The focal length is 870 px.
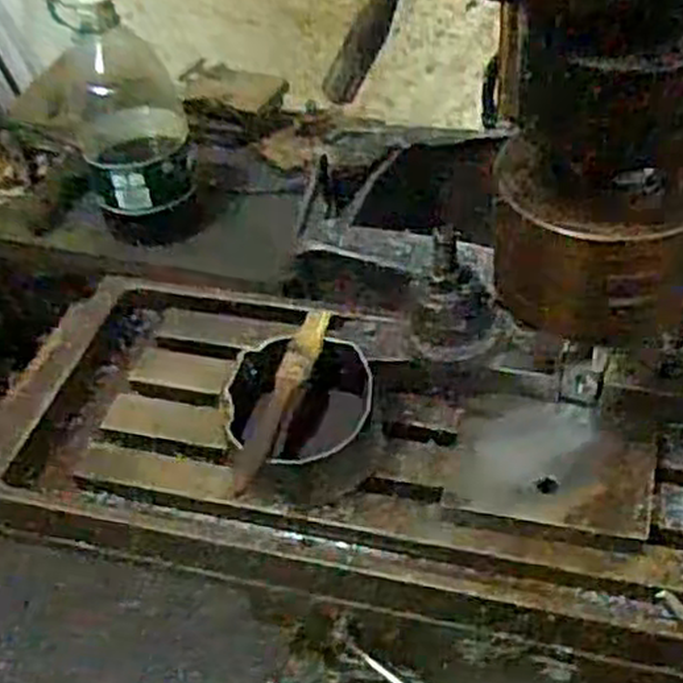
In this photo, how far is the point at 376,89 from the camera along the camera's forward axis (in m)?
1.85

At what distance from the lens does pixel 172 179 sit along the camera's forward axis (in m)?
1.49

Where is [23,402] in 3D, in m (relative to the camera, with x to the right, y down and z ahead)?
(-0.242, 0.052, 0.669)

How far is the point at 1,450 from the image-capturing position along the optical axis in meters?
0.64

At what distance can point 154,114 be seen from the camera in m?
1.56

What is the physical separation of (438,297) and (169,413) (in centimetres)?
24.7

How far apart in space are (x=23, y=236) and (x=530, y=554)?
120.1 centimetres

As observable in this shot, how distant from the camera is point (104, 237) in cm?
149.5

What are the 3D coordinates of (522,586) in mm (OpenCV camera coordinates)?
(114, 156, 523)

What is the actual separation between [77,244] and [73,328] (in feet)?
2.62

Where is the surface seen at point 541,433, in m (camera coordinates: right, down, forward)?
(0.134, 0.065, 0.576)

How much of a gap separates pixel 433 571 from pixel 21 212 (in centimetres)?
116.6

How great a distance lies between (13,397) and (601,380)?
434 mm

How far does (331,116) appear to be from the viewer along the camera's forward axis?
64.72 inches

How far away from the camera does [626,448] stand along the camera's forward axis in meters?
0.56

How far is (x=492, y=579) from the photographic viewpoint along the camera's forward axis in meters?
0.53

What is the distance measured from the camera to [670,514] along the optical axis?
528 millimetres
